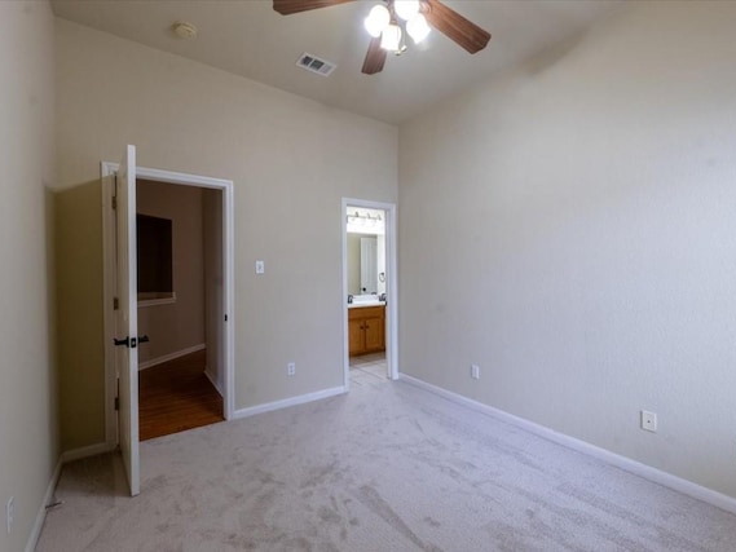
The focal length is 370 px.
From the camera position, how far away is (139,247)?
560 centimetres

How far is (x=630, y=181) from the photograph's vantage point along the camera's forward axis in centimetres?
237

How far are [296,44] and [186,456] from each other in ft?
10.3

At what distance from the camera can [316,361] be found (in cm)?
377

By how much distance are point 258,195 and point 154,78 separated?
115cm

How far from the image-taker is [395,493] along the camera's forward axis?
2178 millimetres

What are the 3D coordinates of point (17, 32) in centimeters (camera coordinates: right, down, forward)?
(-164, -114, 177)

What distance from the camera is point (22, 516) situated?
5.47 feet

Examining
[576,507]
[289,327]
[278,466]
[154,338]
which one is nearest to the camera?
[576,507]

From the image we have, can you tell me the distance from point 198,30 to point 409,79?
172cm

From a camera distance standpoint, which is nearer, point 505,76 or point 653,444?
point 653,444

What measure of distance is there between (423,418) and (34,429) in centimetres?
262

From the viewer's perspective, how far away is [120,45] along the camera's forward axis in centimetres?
279

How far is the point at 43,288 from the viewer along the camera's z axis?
2188 mm

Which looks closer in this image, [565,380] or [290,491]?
[290,491]

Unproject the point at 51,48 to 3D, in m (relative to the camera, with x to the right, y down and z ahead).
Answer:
(-2.07, -1.49, 2.47)

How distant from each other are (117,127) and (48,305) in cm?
137

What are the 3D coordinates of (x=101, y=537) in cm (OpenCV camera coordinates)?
(-132, 130, 187)

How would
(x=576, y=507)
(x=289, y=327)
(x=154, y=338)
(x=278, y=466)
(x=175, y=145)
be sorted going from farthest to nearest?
(x=154, y=338) > (x=289, y=327) > (x=175, y=145) > (x=278, y=466) > (x=576, y=507)

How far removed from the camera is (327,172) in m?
3.84

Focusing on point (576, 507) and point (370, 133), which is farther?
point (370, 133)

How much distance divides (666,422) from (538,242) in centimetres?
144

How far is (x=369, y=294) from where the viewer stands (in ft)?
20.3
